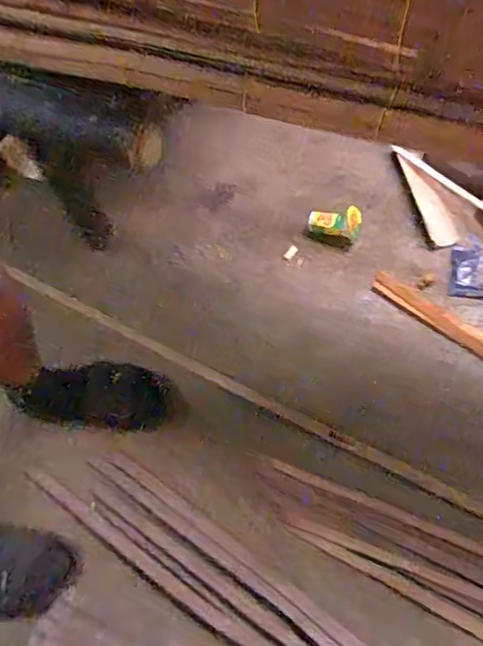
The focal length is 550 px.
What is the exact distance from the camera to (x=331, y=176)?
126.5cm

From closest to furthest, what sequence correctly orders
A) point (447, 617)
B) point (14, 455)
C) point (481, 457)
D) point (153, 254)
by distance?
point (447, 617)
point (481, 457)
point (14, 455)
point (153, 254)

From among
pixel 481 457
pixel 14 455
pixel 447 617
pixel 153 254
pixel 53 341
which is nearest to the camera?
pixel 447 617

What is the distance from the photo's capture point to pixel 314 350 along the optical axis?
1.037m

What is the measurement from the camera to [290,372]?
1.019 m

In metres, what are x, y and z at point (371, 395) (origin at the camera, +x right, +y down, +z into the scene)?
(0.236, 0.130, 0.964)

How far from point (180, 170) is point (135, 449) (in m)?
0.680

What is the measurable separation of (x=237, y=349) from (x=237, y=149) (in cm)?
56.3

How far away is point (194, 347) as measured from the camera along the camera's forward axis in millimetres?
1085

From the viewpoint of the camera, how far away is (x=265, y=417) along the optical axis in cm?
97.6

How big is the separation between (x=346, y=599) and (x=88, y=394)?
570 millimetres

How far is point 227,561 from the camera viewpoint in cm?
84.8

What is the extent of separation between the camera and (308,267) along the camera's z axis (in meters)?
1.145

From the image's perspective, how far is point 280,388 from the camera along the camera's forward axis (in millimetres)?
1000

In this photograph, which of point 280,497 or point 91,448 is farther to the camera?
point 91,448

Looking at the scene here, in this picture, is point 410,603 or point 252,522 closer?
point 410,603

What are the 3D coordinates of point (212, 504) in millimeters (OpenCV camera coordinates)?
(-44, 297, 911)

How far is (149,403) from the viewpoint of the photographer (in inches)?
40.59

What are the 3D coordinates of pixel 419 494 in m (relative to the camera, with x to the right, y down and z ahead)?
(0.287, 0.274, 0.846)

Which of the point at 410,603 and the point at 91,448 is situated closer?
the point at 410,603

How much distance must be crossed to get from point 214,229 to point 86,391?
0.447 m

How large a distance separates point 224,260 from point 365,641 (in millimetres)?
760

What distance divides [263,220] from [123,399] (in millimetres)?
500
